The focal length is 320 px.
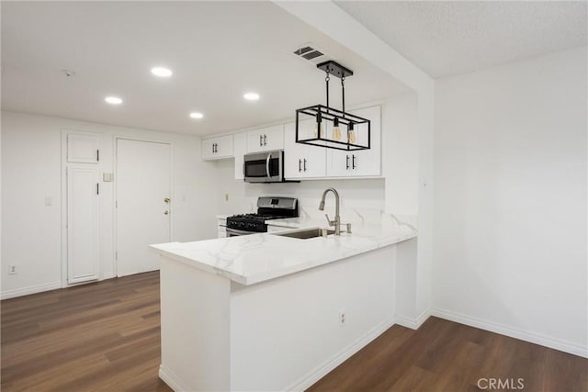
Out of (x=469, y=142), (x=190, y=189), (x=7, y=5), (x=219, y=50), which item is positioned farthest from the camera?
(x=190, y=189)

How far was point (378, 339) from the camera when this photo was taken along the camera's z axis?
2689mm

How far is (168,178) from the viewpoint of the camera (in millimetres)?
5121

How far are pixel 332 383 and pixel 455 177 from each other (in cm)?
212

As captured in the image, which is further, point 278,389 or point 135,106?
point 135,106

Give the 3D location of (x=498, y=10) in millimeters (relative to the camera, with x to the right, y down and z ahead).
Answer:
(1234, -1121, 1928)

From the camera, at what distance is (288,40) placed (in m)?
1.94

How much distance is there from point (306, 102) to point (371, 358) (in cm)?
242

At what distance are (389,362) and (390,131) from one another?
1967 mm

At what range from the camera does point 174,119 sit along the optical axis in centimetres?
416

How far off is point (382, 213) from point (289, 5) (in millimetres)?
2277

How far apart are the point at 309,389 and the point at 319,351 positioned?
0.23m

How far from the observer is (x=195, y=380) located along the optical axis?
1.86 meters

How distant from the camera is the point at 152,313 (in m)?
3.22

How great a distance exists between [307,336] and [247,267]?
2.55 feet

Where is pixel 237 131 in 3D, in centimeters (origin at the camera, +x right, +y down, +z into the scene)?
(-85, -97, 481)

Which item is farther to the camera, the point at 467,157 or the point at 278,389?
the point at 467,157

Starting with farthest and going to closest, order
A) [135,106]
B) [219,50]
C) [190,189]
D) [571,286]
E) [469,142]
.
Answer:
[190,189]
[135,106]
[469,142]
[571,286]
[219,50]

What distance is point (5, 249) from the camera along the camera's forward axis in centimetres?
373

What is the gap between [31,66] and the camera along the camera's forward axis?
2.36m

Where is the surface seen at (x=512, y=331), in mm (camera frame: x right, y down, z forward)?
(1867, 1164, 2732)

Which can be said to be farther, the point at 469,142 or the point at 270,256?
the point at 469,142

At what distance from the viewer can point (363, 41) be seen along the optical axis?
212cm
